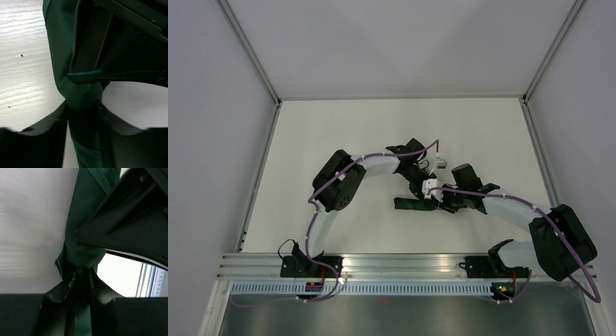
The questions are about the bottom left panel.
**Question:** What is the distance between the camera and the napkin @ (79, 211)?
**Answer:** Around 5.2 inches.

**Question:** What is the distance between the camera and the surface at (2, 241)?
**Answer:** Around 4.1 inches.

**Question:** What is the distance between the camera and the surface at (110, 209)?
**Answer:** Around 4.1 inches.

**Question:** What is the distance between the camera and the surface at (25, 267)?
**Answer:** Around 4.6 inches.

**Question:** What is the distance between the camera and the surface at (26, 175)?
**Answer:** Around 4.2 inches.

